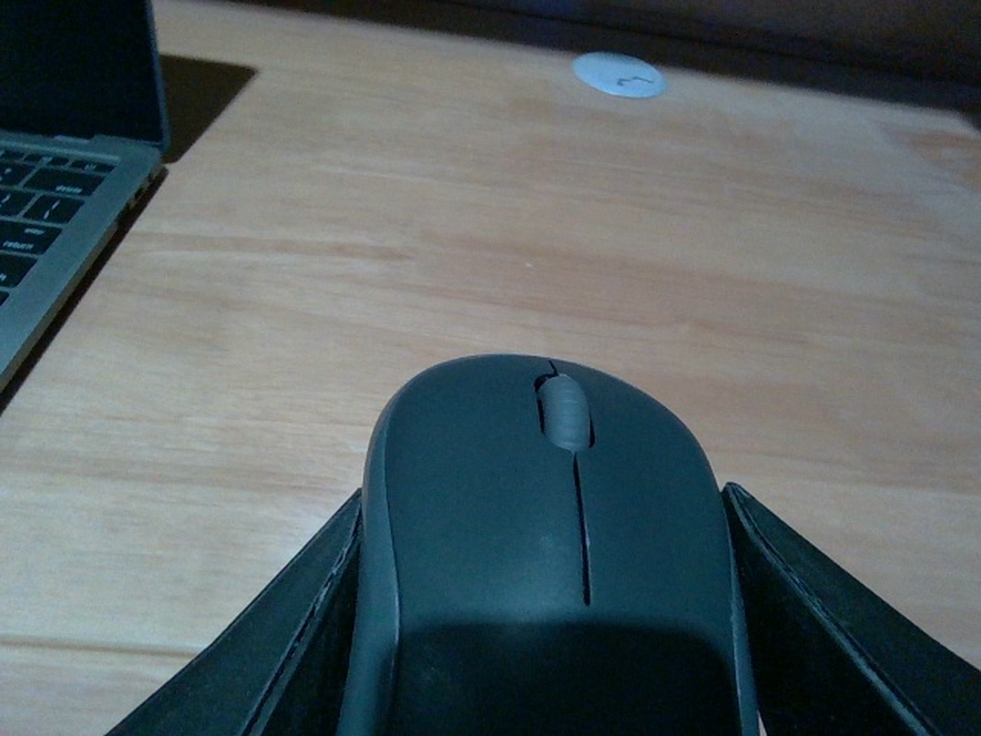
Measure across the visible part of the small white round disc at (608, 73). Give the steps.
Actual span ≈ 7.4 cm
Endpoints: (573, 67), (665, 83)
Apparent span = √((665 - 573)² + (83 - 67)²) = 93 px
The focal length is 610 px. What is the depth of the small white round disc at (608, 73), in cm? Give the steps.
Depth = focal length × actual span / apparent span = 610 × 7.4 / 93 = 48.5 cm
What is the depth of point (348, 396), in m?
0.229
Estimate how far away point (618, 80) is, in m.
0.471
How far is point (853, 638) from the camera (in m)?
0.067
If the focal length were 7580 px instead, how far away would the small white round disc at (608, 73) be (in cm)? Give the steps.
Depth = focal length × actual span / apparent span = 7580 × 7.4 / 93 = 603.1 cm
